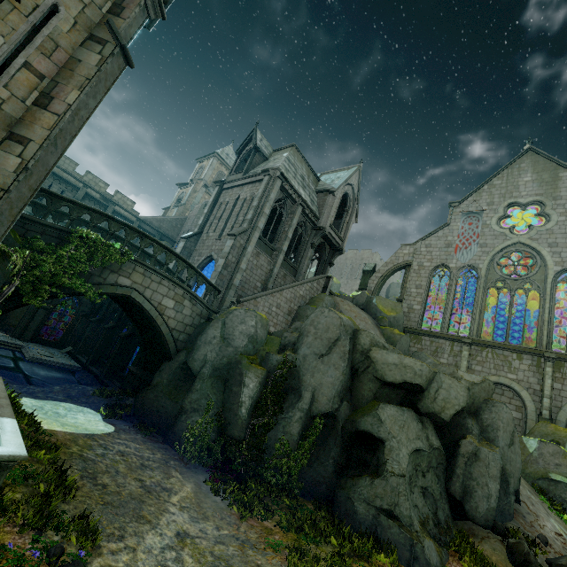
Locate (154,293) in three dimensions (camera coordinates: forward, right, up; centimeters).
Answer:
(1309, -595, -47)

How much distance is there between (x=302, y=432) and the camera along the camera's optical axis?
1215 cm

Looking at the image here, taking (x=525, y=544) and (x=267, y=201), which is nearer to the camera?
(x=525, y=544)

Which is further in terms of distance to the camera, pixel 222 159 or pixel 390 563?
pixel 222 159

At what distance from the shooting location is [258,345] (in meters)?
14.1

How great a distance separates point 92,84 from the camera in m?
7.47

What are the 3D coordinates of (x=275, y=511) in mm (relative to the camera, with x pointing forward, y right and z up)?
(9742, -289, -7839)

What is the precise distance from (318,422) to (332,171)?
28106 mm

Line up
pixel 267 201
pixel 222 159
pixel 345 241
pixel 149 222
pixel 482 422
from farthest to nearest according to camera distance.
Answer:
pixel 222 159, pixel 149 222, pixel 345 241, pixel 267 201, pixel 482 422

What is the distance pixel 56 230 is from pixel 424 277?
28370mm

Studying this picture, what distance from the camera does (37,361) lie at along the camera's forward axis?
61.3ft

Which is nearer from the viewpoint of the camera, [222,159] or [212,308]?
[212,308]

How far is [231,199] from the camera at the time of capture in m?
25.0

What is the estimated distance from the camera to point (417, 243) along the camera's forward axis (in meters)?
29.9

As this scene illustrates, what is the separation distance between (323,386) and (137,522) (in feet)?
26.3

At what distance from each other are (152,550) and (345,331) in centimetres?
1028

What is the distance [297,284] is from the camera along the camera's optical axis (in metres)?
21.7

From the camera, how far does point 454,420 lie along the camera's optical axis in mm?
12633

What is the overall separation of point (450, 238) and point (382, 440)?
78.9 ft

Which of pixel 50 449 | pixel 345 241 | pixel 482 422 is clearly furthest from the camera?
pixel 345 241

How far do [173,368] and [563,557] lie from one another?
16061 millimetres

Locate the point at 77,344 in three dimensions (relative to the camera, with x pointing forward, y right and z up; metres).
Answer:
(24.45, -17.77, -5.23)

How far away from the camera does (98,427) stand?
1135 centimetres
